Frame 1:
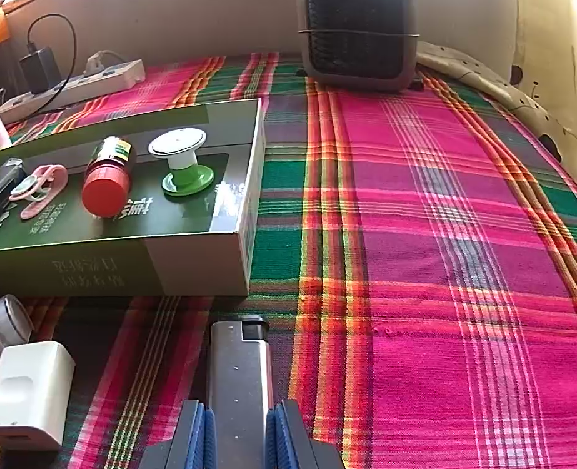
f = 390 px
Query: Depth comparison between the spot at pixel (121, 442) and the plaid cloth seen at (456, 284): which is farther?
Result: the plaid cloth seen at (456, 284)
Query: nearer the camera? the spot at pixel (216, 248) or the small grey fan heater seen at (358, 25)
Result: the spot at pixel (216, 248)
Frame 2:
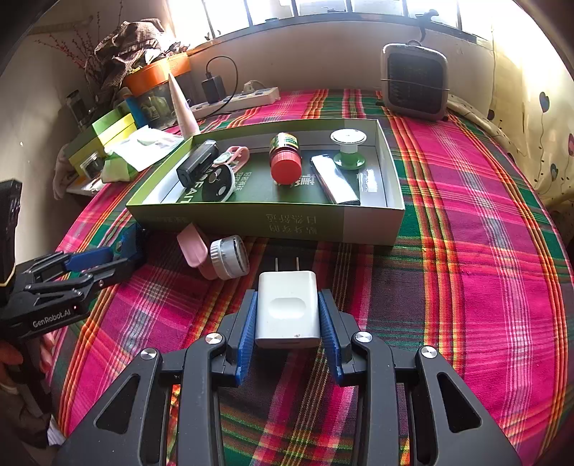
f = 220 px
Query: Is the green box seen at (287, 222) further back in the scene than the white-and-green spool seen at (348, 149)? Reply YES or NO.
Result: NO
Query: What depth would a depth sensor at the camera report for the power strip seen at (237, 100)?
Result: 415 mm
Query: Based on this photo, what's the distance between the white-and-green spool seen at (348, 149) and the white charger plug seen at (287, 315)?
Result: 160 mm
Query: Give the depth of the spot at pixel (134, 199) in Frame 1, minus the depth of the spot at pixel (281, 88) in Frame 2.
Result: -286 mm
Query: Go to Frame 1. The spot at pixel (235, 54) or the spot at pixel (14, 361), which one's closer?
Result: the spot at pixel (14, 361)
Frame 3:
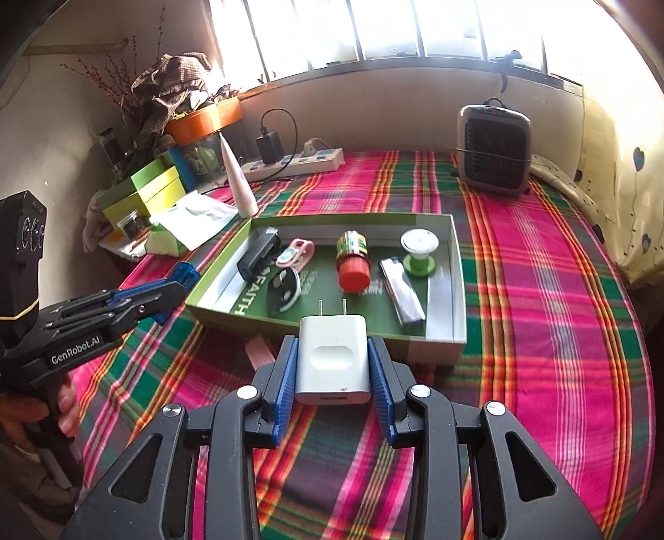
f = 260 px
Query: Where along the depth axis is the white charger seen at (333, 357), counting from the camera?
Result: 106 mm
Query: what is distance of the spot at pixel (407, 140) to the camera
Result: 505 mm
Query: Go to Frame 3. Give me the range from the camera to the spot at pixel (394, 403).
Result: 71 mm
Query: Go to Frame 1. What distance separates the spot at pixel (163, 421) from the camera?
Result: 119 mm
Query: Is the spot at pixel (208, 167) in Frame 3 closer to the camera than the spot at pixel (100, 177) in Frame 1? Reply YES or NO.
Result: NO
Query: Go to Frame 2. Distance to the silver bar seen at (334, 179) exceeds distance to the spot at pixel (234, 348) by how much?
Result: 105 mm
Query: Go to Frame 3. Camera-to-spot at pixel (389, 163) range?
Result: 452 mm
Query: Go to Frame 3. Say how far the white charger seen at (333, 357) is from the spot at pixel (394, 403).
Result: 40 mm
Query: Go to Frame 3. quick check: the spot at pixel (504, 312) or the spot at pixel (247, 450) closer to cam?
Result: the spot at pixel (247, 450)
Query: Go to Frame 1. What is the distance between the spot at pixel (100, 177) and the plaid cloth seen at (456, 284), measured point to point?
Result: 193 mm
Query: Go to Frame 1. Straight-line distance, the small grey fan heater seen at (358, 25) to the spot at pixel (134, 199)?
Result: 271 mm
